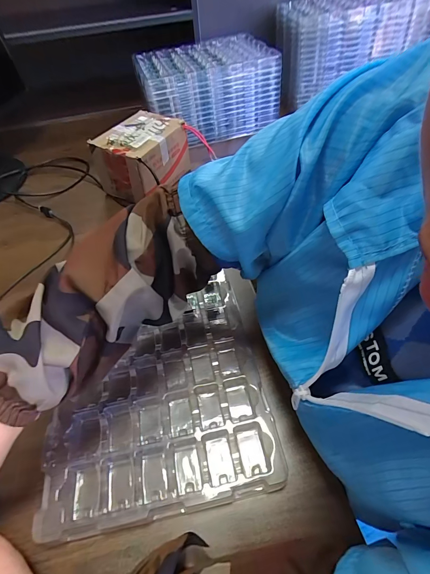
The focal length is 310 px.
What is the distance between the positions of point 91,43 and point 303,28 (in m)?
0.413

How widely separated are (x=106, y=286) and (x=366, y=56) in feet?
2.338

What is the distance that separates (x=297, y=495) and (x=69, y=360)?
21.8 centimetres

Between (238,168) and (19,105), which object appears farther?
(19,105)

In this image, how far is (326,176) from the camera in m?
0.211

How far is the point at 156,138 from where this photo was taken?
1.648 feet

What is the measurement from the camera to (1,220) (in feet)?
1.715

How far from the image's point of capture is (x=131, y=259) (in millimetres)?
256

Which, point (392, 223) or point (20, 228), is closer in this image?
point (392, 223)

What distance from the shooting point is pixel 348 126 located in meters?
0.197

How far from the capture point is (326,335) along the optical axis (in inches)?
9.68

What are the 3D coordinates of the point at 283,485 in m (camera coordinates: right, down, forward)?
(0.060, 0.172, 0.266)

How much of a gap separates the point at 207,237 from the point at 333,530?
0.253m

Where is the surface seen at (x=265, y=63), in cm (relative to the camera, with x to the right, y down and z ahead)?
(9.4, -42.1, 57.9)

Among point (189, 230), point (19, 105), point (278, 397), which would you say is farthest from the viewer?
point (19, 105)

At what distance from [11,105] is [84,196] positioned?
0.507 metres

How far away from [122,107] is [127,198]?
38.5cm

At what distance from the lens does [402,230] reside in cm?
17.1

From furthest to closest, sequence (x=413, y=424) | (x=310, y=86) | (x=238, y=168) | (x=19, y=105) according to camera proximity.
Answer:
1. (x=19, y=105)
2. (x=310, y=86)
3. (x=238, y=168)
4. (x=413, y=424)

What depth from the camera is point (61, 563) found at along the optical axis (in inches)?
9.51

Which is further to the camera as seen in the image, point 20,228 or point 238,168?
point 20,228

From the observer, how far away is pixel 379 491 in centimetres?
19.2

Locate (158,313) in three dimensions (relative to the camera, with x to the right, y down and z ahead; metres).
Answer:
(-0.051, 0.024, 0.273)
